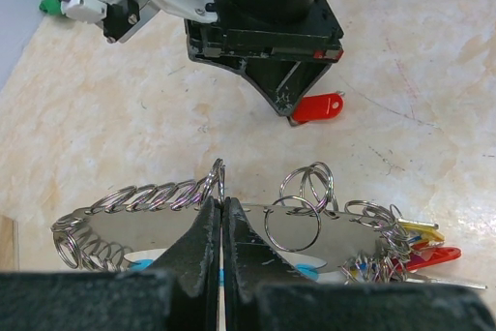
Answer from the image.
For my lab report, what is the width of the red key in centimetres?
Close to 2.0 centimeters.

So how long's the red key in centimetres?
Around 4.3 centimeters long.

